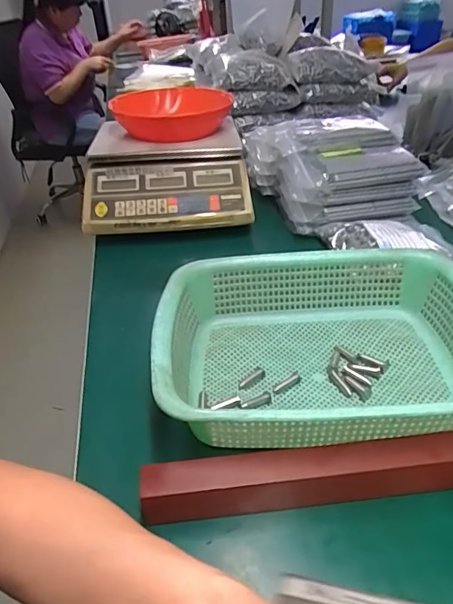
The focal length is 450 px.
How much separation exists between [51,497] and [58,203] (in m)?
2.246

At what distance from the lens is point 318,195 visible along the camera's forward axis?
0.642 metres

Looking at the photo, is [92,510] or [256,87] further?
[256,87]

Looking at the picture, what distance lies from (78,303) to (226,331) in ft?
4.973

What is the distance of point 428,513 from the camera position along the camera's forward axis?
0.369 meters

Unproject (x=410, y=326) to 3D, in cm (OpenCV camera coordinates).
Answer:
(19.9, 2.7, 48.2)

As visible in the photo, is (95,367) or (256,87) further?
(256,87)

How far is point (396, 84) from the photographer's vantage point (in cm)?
130.2

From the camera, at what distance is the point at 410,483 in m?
0.335

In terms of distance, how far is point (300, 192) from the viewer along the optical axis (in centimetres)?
63.8

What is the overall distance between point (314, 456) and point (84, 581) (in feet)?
0.560

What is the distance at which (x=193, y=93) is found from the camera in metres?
0.839

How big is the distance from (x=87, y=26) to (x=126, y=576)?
6.595 ft

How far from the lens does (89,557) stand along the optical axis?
0.875ft

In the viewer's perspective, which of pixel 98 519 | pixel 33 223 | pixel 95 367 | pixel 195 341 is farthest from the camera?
pixel 33 223

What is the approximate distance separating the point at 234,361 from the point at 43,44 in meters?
1.711

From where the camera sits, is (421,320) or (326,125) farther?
(326,125)

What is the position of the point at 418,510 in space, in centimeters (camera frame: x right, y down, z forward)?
(16.0, 17.4, 37.2)

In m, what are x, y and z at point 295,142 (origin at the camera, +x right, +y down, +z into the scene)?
(0.105, -0.243, 0.678)

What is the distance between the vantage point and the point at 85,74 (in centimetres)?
179.4

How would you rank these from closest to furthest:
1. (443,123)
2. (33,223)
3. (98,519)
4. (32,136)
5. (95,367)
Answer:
1. (98,519)
2. (95,367)
3. (443,123)
4. (32,136)
5. (33,223)

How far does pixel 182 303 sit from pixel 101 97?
2.059 metres

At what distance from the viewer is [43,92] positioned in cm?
174.8
